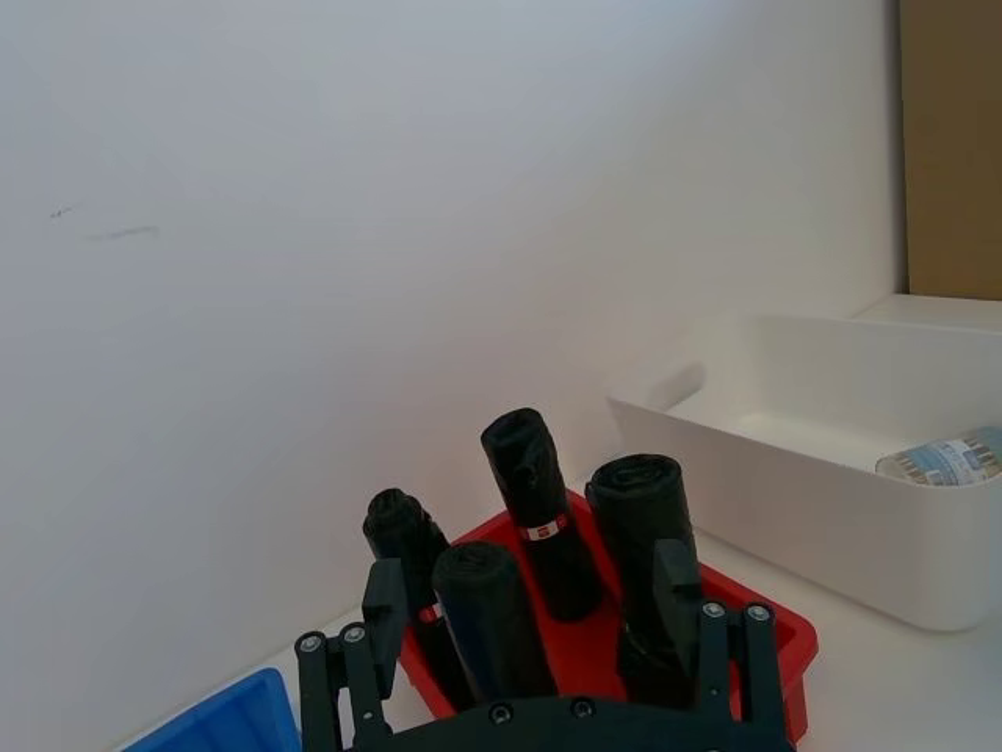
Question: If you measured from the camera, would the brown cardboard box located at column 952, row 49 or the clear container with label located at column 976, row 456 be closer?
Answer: The clear container with label, by the look of it.

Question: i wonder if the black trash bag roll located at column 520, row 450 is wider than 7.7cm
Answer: nope

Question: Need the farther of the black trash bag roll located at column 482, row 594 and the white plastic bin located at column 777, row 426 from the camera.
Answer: The white plastic bin, by depth.

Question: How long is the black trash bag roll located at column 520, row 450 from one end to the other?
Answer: About 16.0cm.

